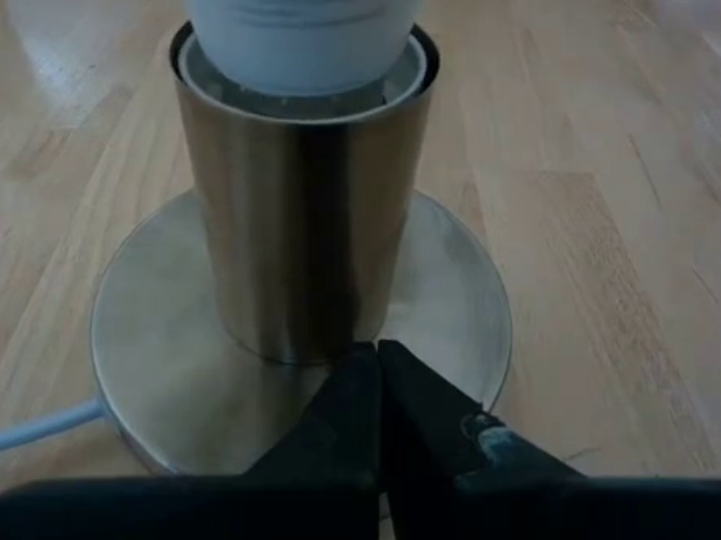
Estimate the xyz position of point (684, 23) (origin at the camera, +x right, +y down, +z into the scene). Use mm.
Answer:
(166, -127, 283)

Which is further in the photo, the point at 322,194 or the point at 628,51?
the point at 628,51

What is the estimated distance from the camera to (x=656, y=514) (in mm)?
37

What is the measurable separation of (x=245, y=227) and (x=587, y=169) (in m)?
0.148

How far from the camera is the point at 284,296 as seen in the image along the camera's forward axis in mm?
106

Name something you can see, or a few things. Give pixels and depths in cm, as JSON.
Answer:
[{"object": "round base plate", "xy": [151, 329], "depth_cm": 12.7}]

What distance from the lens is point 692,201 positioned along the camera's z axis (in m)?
0.191

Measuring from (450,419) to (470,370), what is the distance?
5.9 centimetres

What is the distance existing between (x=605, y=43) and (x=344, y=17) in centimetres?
23.9

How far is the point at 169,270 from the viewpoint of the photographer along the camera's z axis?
140 mm

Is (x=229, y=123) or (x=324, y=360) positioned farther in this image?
(x=324, y=360)

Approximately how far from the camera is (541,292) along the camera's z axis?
0.518 ft

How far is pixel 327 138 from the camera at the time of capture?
0.079 meters

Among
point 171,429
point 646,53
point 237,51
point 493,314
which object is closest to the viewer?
point 237,51

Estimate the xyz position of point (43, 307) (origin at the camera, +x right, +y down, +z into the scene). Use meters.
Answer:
(-0.089, 0.011, 0.143)

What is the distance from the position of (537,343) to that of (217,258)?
0.291ft

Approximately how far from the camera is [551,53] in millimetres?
254

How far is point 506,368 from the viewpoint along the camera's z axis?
0.442 feet
